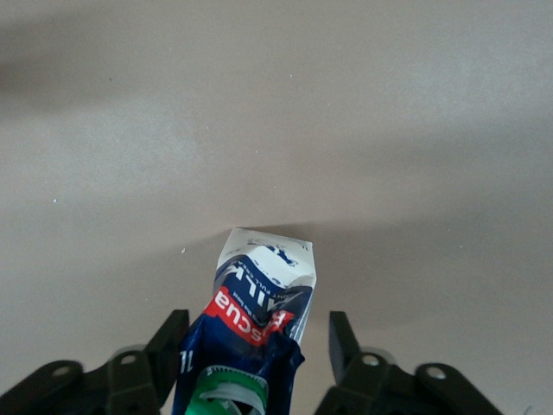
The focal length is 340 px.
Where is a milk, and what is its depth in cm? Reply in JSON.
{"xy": [255, 325], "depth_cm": 15.6}
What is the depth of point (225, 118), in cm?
29.3
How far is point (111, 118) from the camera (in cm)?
29.7
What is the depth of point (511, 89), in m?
0.281
